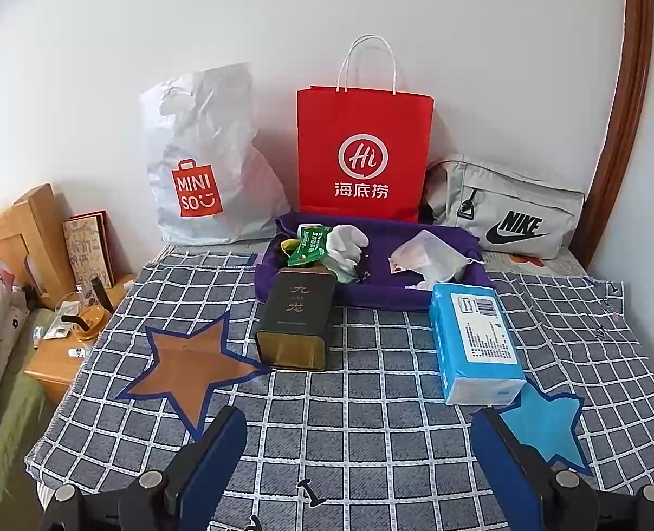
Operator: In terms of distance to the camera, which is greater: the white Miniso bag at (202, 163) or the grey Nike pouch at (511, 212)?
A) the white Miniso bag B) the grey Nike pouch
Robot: B
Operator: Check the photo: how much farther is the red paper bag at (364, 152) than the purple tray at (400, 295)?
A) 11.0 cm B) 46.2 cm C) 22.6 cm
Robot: A
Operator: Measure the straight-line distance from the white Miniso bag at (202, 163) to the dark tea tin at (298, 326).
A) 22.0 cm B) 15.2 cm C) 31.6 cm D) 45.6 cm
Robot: C
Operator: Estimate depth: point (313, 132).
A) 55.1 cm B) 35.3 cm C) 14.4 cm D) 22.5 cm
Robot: A
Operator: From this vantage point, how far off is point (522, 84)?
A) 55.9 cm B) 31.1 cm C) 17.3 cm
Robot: A
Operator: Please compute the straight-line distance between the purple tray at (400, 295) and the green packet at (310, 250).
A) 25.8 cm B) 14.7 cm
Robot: B
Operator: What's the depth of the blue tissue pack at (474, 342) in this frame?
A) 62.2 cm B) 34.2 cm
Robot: B
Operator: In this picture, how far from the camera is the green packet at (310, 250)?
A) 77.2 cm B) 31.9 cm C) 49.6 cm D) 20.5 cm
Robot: C
